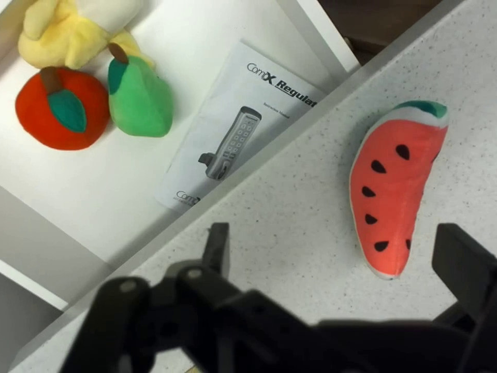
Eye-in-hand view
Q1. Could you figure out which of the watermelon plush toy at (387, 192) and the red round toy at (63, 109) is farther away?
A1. The red round toy is the farther one.

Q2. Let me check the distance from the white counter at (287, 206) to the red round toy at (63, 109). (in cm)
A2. They're about 22.0cm apart.

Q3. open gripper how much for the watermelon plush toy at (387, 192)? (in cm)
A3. About 5.0cm.

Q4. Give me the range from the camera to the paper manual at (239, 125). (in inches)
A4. 17.0in or so.

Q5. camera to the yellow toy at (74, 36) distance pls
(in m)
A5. I'd say 0.327m.

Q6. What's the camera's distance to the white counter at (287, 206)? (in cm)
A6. That's 30.6cm.

